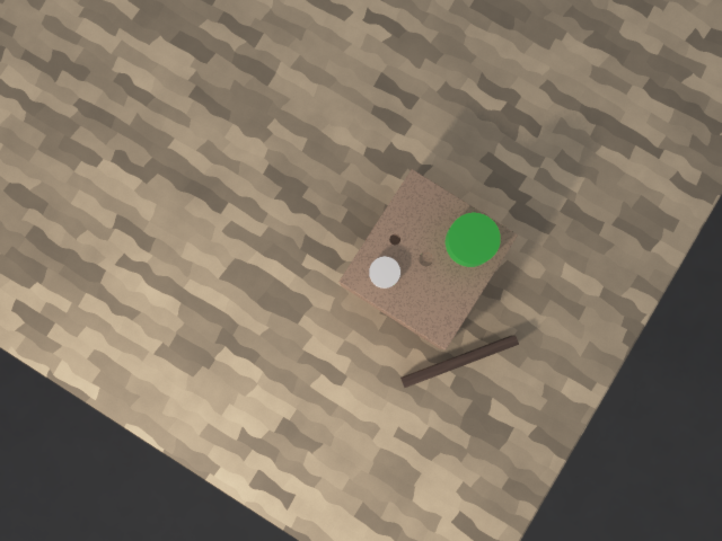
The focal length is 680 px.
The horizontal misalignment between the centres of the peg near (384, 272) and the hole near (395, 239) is 3 cm.
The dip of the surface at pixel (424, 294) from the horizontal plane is 0°.
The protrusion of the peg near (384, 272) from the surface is 1 cm.
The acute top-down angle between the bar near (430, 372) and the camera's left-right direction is 21°.
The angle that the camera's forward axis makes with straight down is 6°.
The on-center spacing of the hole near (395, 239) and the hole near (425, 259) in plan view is 3 cm.
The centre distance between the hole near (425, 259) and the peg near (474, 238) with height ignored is 4 cm.
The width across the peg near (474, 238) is 4 cm.
